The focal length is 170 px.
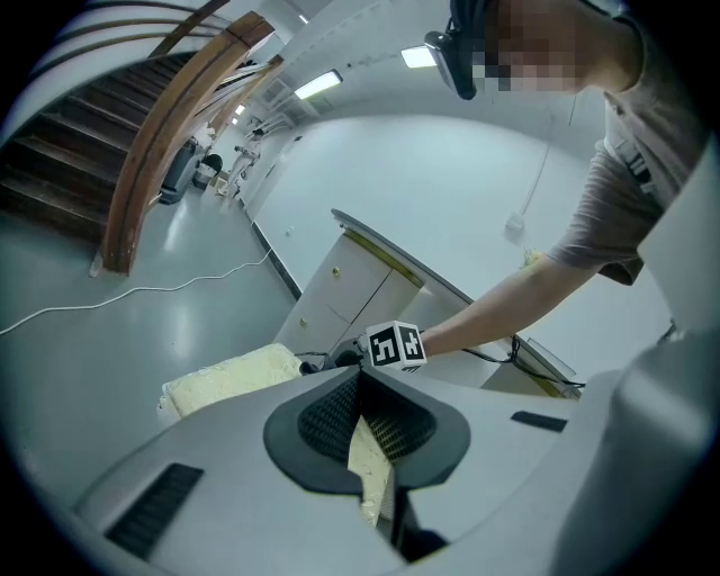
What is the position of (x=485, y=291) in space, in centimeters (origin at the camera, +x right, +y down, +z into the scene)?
(64.3, 3.2, 75.6)

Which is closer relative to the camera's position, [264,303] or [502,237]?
[502,237]

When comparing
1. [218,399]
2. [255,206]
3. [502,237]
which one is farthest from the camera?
[255,206]

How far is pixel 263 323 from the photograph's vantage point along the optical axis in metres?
0.937

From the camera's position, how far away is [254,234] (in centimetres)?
216.5

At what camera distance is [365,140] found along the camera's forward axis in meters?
1.492

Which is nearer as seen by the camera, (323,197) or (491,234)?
(491,234)

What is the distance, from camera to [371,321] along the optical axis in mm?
556

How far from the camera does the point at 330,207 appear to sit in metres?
1.484

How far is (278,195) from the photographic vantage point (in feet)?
7.128

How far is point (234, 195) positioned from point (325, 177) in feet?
10.740

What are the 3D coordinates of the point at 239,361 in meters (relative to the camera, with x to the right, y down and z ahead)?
(-0.207, 0.131, 0.242)

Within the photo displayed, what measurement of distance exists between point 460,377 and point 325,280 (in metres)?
0.753

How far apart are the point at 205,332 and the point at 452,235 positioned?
54.12 inches

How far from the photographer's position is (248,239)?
1.873m

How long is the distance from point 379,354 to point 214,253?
1.550m

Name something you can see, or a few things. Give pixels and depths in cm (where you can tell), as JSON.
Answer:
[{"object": "white cabinet", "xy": [360, 280], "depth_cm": 53.5}, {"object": "seat", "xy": [369, 461]}]

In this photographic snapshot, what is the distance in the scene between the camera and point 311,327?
59.7 centimetres
